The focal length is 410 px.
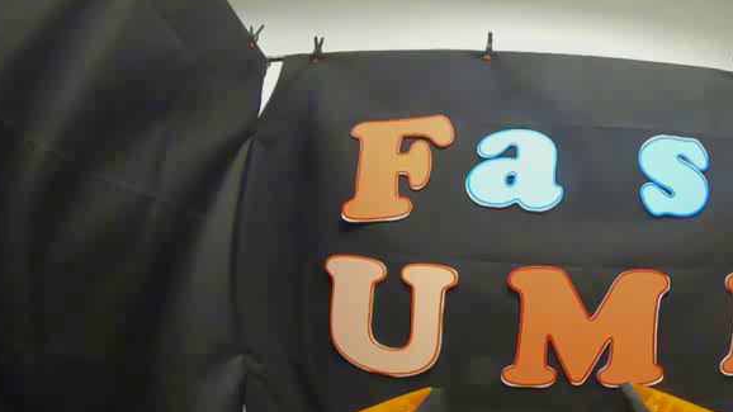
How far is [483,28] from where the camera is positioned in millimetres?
1982

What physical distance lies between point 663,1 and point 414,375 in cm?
252.9

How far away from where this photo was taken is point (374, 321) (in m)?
0.876

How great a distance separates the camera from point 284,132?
1125 millimetres

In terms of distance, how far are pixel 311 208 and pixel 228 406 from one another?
598 mm

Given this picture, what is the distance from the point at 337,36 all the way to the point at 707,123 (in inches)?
80.63

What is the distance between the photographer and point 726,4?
1445 millimetres

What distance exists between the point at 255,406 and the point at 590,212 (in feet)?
3.171

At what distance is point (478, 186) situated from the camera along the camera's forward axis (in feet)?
2.972

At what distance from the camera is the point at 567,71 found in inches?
38.56

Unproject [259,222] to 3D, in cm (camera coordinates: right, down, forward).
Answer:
(-27.9, 4.8, 100.5)

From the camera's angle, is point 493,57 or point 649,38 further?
point 649,38

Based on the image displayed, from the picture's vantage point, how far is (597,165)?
835mm

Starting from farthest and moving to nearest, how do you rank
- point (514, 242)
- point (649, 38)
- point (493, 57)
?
point (649, 38) → point (493, 57) → point (514, 242)

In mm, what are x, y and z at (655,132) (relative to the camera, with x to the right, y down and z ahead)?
(729, -220, 821)

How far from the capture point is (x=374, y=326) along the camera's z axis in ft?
2.860

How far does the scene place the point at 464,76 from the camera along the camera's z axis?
1068mm

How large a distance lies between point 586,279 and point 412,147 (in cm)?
55.3

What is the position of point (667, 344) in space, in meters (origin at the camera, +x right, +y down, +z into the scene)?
(0.593, 0.355, 0.622)

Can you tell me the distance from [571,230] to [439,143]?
0.407 meters

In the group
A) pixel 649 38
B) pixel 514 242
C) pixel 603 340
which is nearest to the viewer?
pixel 603 340

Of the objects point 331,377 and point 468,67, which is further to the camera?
point 468,67
